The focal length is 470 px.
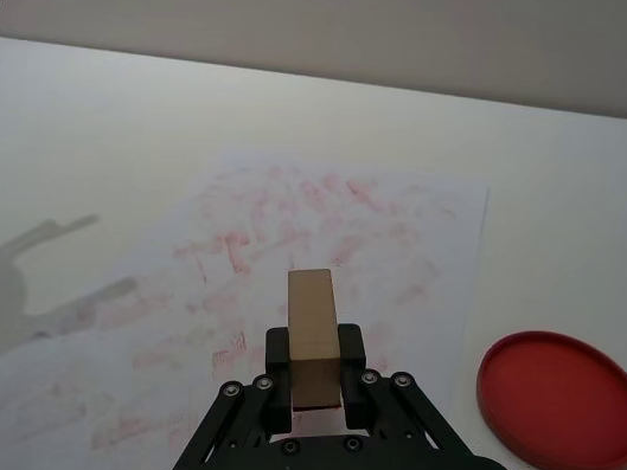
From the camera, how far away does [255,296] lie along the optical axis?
26.1 cm

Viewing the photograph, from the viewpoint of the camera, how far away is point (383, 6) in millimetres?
436

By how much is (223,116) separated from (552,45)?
0.298 m

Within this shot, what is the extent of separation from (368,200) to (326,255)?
0.063 meters

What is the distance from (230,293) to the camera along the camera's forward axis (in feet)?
0.865

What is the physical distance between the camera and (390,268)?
27.5cm

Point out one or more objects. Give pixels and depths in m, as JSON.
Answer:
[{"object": "paper", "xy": [280, 208], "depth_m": 0.325}, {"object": "white table", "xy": [78, 102], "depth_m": 0.487}]

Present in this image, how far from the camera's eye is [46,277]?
0.277 m

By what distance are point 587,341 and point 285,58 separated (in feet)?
1.359

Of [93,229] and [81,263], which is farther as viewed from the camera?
[93,229]

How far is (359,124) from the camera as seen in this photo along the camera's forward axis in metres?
0.417

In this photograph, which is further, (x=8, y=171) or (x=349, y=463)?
(x=8, y=171)

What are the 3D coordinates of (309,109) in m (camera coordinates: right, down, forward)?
(-0.004, -0.121, 0.446)

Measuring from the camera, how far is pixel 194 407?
208 mm

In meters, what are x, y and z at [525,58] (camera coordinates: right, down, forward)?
(0.187, -0.156, 0.411)

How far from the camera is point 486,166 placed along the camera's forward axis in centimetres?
35.4

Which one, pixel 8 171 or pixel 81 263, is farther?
pixel 8 171

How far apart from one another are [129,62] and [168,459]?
535 mm
